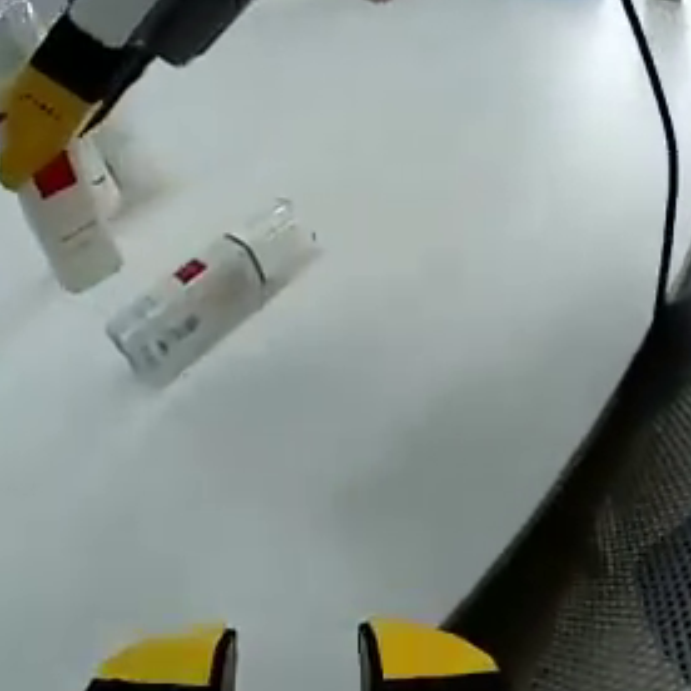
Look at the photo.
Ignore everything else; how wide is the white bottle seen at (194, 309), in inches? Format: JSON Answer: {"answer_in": 1.6}
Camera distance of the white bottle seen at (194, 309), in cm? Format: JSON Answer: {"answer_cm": 25.5}
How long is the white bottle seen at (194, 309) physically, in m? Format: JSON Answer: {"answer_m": 0.115}
